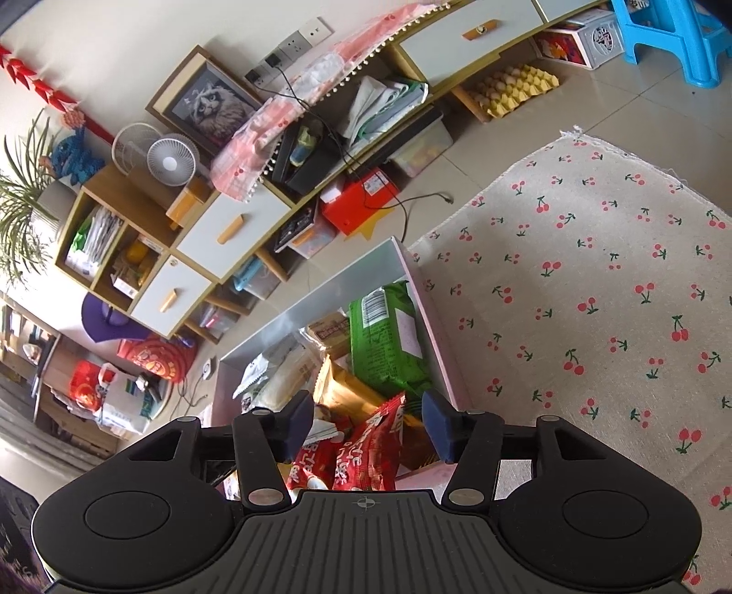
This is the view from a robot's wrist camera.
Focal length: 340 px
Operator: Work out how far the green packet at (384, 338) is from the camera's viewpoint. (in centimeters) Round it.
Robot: 23 cm
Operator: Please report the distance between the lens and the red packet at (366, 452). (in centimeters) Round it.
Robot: 17 cm
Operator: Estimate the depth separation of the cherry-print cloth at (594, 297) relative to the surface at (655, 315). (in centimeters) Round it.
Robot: 4 cm
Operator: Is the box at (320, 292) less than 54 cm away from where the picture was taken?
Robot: yes
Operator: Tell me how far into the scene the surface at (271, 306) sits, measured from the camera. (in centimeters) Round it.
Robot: 117 cm
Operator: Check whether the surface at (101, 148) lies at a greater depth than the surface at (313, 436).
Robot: yes
